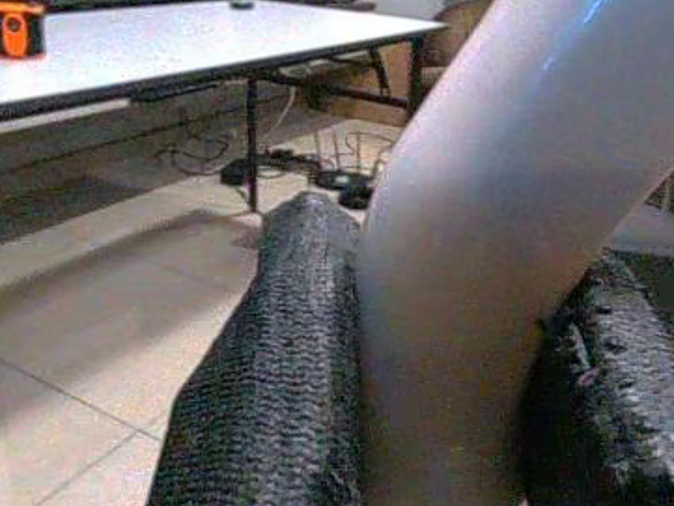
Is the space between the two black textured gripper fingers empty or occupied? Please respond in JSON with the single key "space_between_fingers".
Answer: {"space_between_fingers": "occupied"}
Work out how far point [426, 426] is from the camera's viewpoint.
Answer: 8 centimetres.
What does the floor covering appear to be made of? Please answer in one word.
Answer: Tile
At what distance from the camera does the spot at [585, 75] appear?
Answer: 6 centimetres.
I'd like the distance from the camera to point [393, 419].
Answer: 8 centimetres.
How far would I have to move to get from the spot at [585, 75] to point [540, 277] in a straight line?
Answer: 2 centimetres.
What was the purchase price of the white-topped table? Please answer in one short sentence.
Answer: The purchase price of the table cannot be determined from the photo.
